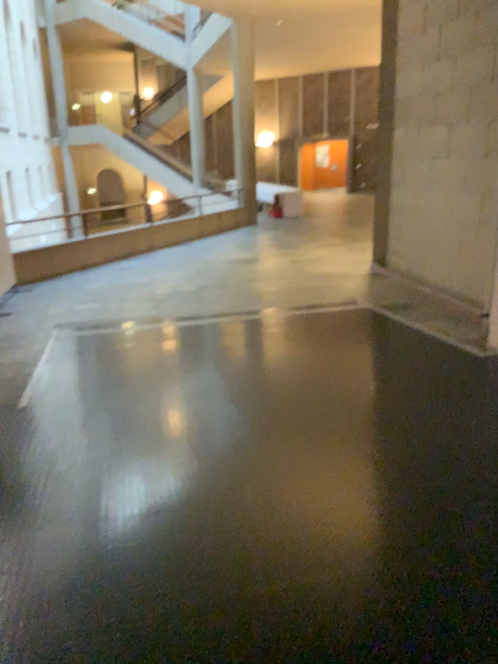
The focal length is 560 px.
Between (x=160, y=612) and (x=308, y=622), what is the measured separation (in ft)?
1.67

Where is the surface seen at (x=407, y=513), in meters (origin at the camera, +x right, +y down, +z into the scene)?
(0.69, 0.82, 2.43)

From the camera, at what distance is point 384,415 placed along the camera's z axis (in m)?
3.42

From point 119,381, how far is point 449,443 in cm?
241

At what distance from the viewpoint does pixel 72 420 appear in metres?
3.62

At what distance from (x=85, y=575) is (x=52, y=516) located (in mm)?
491

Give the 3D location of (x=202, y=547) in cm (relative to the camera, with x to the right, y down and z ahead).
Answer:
(-19, 91, 228)

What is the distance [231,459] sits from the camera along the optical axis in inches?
118

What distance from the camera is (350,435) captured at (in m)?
3.19

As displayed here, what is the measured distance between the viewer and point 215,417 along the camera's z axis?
3541mm

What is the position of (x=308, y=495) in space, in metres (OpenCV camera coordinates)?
(0.28, 0.80, 2.61)

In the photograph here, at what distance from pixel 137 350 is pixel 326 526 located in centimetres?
290

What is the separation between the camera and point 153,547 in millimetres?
2287

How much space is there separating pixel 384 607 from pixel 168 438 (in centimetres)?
169

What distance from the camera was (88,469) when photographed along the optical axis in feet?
9.66

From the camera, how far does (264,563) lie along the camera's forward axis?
7.09 feet

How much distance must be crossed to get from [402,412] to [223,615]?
6.21ft

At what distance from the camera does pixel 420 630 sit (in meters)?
1.81
